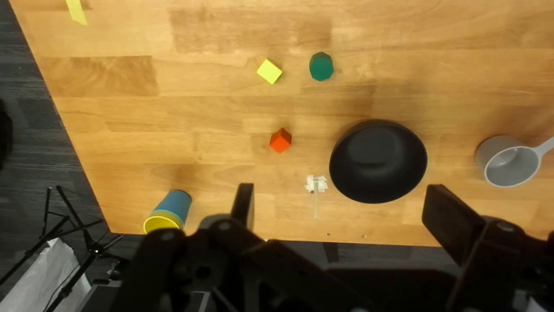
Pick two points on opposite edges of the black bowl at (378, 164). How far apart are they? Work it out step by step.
Real size ≈ 17.2 cm
Opposite edges: (330, 161), (426, 161)
Size in the image = 426 - 330 = 96 px
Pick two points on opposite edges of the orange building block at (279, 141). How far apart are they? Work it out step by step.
Real size ≈ 4.2 cm
Opposite edges: (273, 148), (288, 133)
Size in the image = √((288 - 273)² + (148 - 133)²) = 21 px
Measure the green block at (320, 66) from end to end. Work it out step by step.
Real size ≈ 4.6 cm
Opposite edges: (317, 53), (324, 80)
Size in the image = √((324 - 317)² + (80 - 53)²) = 28 px
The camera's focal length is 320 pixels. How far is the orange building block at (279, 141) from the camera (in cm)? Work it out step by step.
Distance from the camera = focal length × real size / size in the image = 320 × 4.2 / 21 = 64.0 cm
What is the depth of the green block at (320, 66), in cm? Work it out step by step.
Distance from the camera = focal length × real size / size in the image = 320 × 4.6 / 28 = 52.6 cm
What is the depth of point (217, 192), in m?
0.72
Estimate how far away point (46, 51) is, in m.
0.59
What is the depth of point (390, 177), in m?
0.63
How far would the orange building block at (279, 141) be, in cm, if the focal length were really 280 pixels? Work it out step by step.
Distance from the camera = focal length × real size / size in the image = 280 × 4.2 / 21 = 56.0 cm
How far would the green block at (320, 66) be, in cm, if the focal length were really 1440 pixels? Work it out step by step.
Distance from the camera = focal length × real size / size in the image = 1440 × 4.6 / 28 = 236.6 cm
